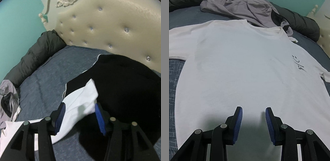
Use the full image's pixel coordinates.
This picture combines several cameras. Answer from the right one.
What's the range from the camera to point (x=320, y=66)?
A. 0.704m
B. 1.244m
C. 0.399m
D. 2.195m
C. 0.399m
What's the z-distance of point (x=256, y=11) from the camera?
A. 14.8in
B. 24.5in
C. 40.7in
A. 14.8in
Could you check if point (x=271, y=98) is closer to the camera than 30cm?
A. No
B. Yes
B. Yes
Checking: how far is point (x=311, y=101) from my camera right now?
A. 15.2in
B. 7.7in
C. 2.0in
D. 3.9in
B. 7.7in
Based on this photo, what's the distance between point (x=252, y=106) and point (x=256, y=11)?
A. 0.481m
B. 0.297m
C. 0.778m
A. 0.481m
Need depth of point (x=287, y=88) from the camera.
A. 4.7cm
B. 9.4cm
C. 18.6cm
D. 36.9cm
C. 18.6cm
